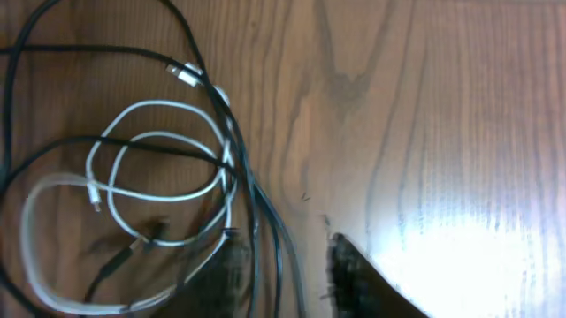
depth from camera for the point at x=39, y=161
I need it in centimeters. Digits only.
22.9
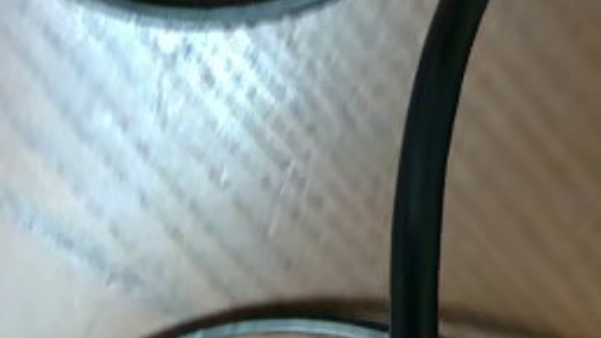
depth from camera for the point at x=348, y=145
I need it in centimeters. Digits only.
13.5
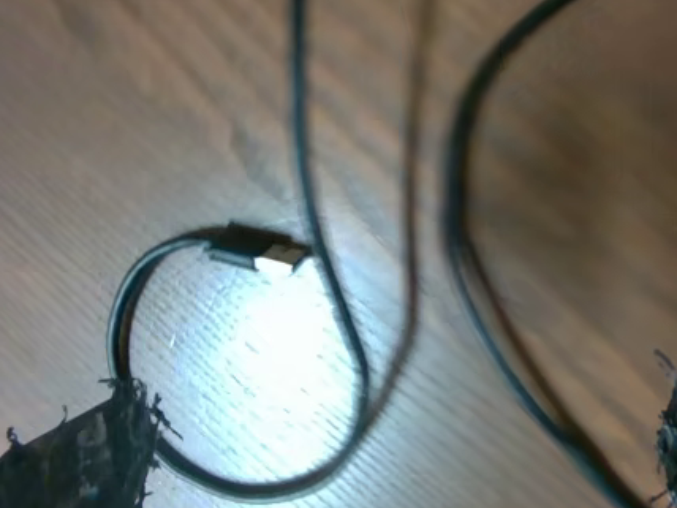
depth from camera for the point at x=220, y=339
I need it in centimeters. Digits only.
20.0
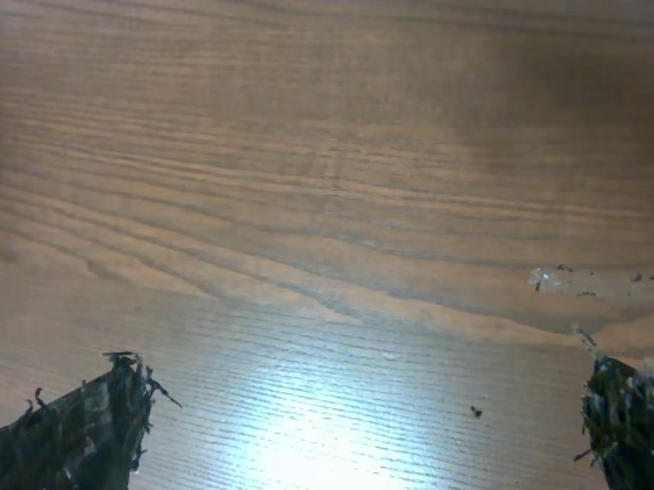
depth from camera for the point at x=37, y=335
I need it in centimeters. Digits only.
34.7
